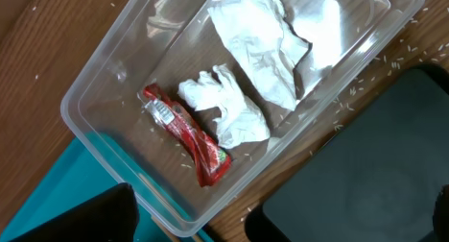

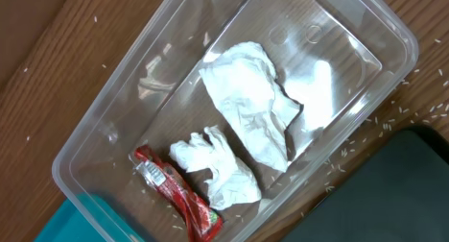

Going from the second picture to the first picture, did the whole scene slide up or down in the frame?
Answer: Up
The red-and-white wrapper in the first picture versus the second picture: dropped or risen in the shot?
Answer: Risen
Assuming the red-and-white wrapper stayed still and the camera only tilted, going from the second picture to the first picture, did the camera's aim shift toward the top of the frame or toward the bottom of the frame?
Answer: Toward the bottom of the frame
